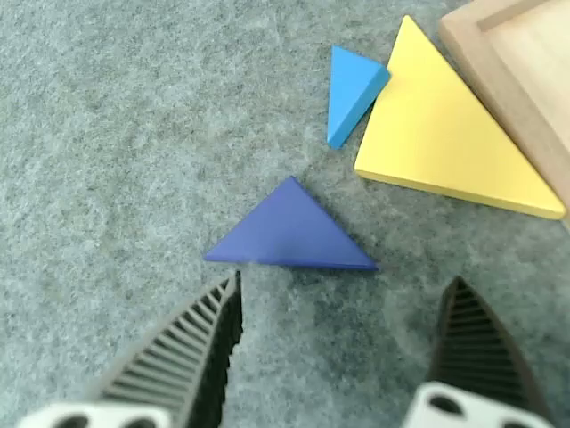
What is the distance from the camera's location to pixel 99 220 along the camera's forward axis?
19.1 centimetres

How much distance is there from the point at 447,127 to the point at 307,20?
0.08m

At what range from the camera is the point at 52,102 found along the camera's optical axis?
0.23 metres

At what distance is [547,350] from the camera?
125mm

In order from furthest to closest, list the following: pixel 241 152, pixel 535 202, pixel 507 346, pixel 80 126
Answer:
pixel 80 126 → pixel 241 152 → pixel 535 202 → pixel 507 346

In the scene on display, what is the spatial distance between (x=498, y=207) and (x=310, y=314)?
0.08 m

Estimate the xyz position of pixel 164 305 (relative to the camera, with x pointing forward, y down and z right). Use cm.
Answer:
(16.9, 3.7, -5.1)

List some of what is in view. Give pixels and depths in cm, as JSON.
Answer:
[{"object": "dark blue triangle", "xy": [289, 234], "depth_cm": 14.8}]

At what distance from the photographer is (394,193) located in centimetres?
15.1

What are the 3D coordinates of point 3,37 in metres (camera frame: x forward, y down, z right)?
(0.261, -0.118, -0.184)

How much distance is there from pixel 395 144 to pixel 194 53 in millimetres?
113

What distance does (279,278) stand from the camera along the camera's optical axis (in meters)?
0.15

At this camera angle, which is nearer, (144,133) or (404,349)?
(404,349)

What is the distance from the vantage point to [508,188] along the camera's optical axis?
134mm

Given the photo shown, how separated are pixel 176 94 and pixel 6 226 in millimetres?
113

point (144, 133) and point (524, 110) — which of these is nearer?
point (524, 110)

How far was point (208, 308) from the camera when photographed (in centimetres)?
10.7

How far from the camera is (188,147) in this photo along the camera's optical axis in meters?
0.19
